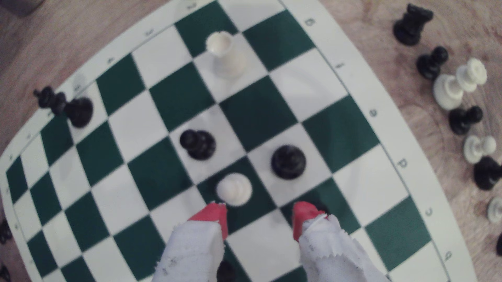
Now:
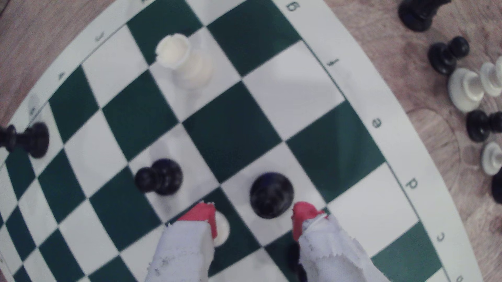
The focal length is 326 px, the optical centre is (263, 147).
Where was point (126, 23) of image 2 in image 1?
[174, 24]
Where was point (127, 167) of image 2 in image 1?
[167, 137]
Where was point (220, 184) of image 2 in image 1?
[246, 153]
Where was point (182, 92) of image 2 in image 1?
[220, 81]
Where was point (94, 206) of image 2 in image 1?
[131, 170]
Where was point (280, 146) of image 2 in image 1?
[296, 125]
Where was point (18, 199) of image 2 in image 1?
[50, 165]
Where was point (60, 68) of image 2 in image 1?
[109, 54]
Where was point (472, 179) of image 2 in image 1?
[456, 165]
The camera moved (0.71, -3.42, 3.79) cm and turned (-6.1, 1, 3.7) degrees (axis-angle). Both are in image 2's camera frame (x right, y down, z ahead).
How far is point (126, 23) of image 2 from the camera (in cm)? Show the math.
Same point in image 1: (174, 24)
Lens distortion: too large to triangulate
Depth by eye ≈ 16.4 cm
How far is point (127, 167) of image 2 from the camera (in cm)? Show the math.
Same point in image 1: (167, 137)
Lens distortion: too large to triangulate
Depth by eye ≈ 16.0 cm
